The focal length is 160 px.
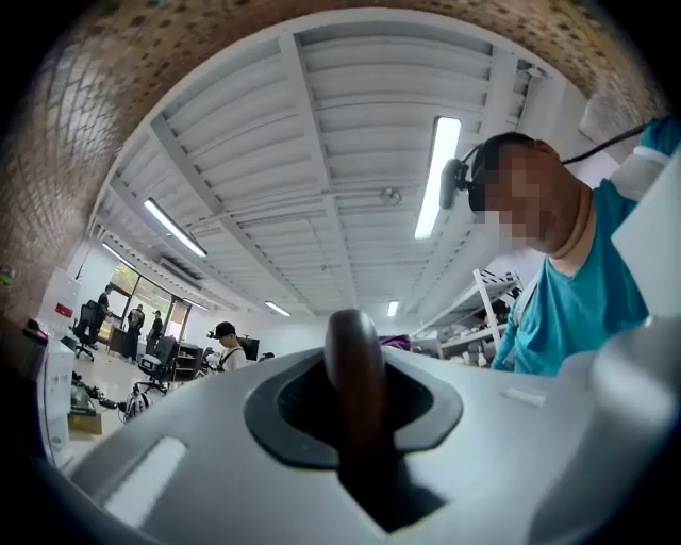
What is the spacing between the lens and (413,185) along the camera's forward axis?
62.26 inches

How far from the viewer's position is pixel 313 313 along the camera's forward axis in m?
4.722

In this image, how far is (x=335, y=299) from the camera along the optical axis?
4.385 m

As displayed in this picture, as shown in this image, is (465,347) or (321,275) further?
(321,275)

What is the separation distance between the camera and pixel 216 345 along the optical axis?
13.774 feet

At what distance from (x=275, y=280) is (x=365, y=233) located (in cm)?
211.5

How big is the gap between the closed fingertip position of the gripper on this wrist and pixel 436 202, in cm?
152.5

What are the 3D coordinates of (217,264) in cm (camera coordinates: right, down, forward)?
(-280.1, -8.9, 301.5)

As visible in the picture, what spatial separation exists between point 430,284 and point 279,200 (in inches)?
140.18

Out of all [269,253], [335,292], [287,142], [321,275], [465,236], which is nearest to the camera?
[287,142]

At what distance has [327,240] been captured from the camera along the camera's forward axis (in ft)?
7.849

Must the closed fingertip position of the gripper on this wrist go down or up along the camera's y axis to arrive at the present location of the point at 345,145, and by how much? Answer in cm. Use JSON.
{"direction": "up", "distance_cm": 118.8}

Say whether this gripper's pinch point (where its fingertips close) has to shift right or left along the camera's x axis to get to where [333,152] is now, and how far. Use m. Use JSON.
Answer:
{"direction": "left", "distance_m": 0.105}

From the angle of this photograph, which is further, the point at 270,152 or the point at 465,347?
the point at 465,347

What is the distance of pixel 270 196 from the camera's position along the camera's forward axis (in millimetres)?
1712

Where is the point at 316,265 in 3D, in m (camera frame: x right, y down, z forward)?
(-0.514, -0.056, 2.982)

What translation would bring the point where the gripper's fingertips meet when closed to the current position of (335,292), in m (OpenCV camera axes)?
(-0.211, 0.540, 3.855)

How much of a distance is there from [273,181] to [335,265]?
1.790m

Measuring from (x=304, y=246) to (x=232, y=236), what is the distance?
1109 mm

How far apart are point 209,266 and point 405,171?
4172 mm

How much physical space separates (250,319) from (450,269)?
5.814 metres

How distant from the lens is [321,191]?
57.36 inches

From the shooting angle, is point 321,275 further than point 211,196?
Yes

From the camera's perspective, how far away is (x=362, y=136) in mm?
1183

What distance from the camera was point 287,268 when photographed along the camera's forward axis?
310.9 centimetres

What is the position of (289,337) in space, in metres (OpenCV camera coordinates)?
(-1.629, 2.106, 4.482)

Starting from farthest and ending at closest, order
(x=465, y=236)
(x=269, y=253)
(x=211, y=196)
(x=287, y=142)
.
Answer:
(x=269, y=253) → (x=465, y=236) → (x=211, y=196) → (x=287, y=142)
